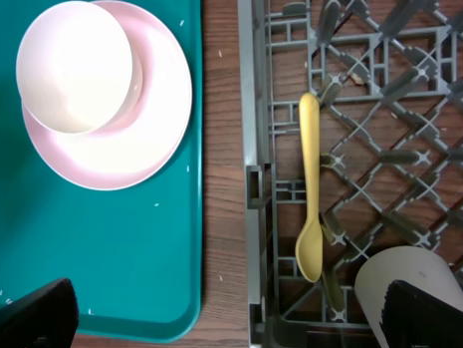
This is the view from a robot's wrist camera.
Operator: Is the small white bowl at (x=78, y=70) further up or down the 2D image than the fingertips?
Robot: up
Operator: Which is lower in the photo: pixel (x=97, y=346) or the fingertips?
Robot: pixel (x=97, y=346)
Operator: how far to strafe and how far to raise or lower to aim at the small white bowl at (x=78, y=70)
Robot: left: 16.1 centimetres and up: 3.4 centimetres
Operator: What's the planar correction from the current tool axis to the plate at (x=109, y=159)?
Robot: left: 12.8 centimetres and down: 5.2 centimetres
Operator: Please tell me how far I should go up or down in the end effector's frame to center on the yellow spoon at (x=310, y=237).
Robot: down: 8.2 centimetres
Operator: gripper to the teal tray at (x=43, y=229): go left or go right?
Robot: left
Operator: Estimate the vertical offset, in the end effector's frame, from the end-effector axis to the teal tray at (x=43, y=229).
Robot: down: 13.5 centimetres
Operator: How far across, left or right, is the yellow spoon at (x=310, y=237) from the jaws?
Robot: right: 6.5 centimetres
